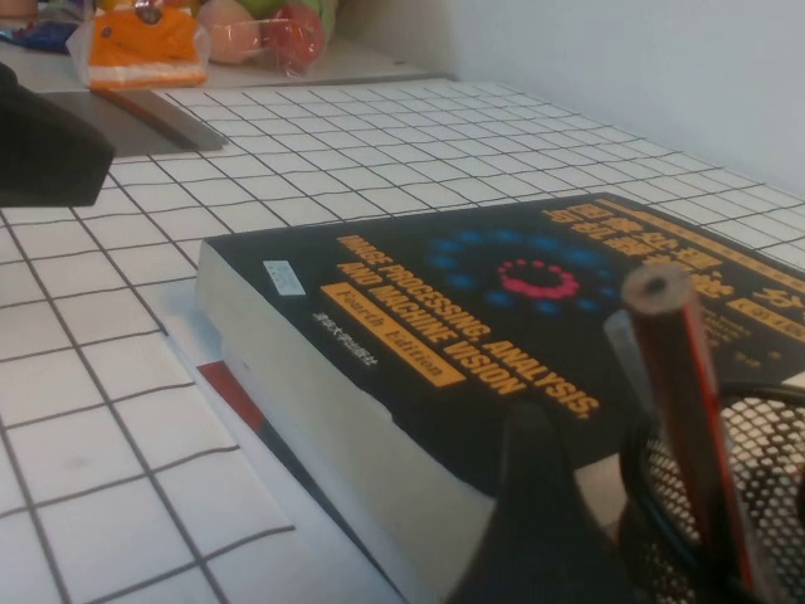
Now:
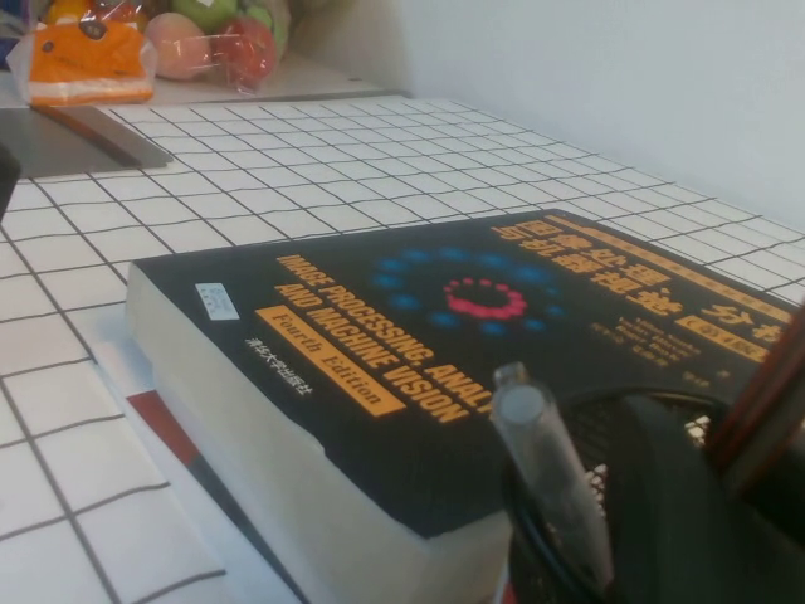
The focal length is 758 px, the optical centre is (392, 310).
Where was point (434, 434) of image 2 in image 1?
[494, 405]
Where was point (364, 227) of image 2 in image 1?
[413, 209]
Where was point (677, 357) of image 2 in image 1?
[728, 338]
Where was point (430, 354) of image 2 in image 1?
[487, 330]
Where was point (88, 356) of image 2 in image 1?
[159, 328]
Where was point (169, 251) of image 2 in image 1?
[228, 230]
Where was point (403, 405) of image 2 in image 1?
[463, 377]
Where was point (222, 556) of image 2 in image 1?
[290, 514]
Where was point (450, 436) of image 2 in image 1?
[509, 406]
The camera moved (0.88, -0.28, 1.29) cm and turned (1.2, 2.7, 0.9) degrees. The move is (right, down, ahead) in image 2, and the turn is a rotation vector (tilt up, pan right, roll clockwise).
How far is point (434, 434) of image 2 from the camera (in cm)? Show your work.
Match in image 1: (494, 405)
Lens distortion: small
Without the rotation = (494, 405) rotated by (-1.2, -2.7, -0.9) degrees = (460, 419)
Disparity in x = 460 − 434 = 26 px
Pixels from centre = 460 − 392 = 68 px
Depth = (focal length × move right − pixels from centre × move ahead) / disparity = (758 × 0.88 − 68 × 1.29) / 26 = (667.04 − 87.72) / 26 = 579.32 / 26 = 22.3 cm
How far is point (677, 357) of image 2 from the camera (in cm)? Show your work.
Match in image 1: (728, 338)
Lens distortion: small
Without the rotation = (728, 338) rotated by (-1.2, -2.7, -0.9) degrees = (687, 348)
Disparity in x = 687 − 677 = 10 px
Pixels from centre = 687 − 392 = 295 px
Depth = (focal length × move right − pixels from centre × move ahead) / disparity = (758 × 0.88 − 295 × 1.29) / 10 = (667.04 − 380.55) / 10 = 286.49 / 10 = 28.6 cm
